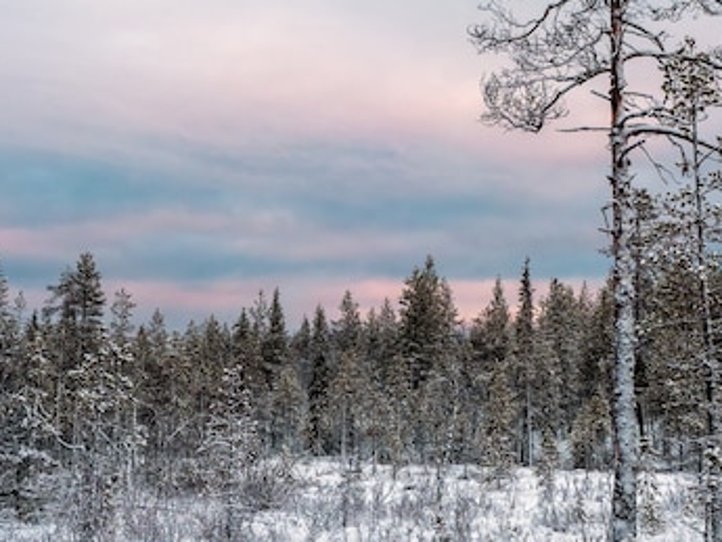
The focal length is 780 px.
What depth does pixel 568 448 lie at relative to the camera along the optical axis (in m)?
65.4

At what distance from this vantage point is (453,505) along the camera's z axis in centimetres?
2373

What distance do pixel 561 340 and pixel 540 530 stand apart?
5672cm

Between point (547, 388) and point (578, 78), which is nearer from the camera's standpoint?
point (578, 78)

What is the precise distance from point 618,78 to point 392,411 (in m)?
43.1

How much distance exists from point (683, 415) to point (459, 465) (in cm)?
3934

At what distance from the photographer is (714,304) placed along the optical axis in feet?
51.0

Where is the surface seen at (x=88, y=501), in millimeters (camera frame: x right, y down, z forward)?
(-5347, 4523, 16591)

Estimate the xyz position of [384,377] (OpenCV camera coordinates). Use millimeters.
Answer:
(2299, 9736, 73453)

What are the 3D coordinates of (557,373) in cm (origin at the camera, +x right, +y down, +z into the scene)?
(1672, 862, 6589)

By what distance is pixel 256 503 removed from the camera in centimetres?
1929

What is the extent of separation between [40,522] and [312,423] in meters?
53.7

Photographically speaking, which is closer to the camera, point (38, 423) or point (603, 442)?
point (38, 423)

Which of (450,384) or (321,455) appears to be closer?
(450,384)

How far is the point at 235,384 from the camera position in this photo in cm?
1963

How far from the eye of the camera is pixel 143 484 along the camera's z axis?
2143cm

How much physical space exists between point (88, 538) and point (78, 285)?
3718 cm

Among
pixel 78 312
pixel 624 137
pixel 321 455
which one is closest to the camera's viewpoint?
pixel 624 137

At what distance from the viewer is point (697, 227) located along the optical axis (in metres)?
13.6

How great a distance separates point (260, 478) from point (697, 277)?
11.4 meters

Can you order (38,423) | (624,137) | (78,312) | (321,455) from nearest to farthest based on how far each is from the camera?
(624,137)
(38,423)
(78,312)
(321,455)

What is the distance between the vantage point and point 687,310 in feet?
52.5

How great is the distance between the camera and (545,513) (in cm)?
2235
